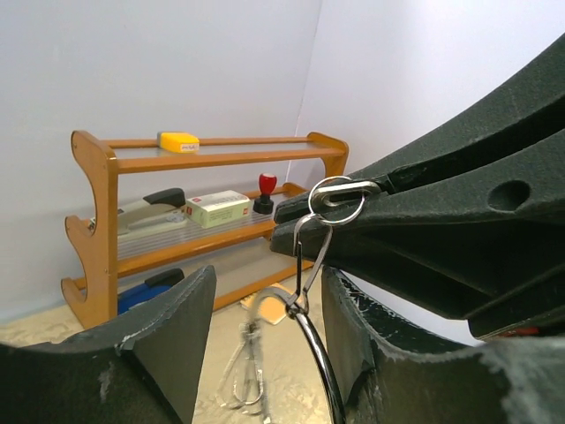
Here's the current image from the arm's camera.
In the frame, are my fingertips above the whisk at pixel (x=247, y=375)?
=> Yes.
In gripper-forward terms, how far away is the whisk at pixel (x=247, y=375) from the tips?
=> ~83 millimetres.
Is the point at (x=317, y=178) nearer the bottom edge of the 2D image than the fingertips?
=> No.
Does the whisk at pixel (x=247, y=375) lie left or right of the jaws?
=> Left.
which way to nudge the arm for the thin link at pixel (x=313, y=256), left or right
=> Right.
